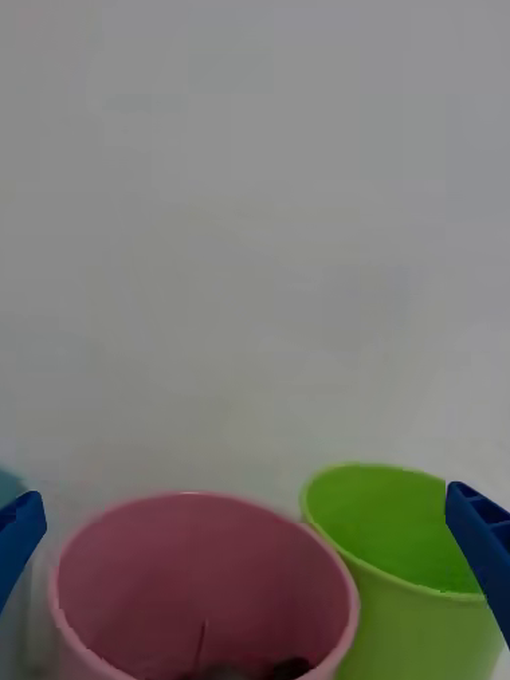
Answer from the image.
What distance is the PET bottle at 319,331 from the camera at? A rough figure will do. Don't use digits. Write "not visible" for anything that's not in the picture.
not visible

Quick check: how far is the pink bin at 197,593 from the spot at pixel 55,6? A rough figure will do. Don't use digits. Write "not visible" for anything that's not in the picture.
sixteen inches

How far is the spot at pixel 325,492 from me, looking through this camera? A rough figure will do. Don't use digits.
seventeen inches

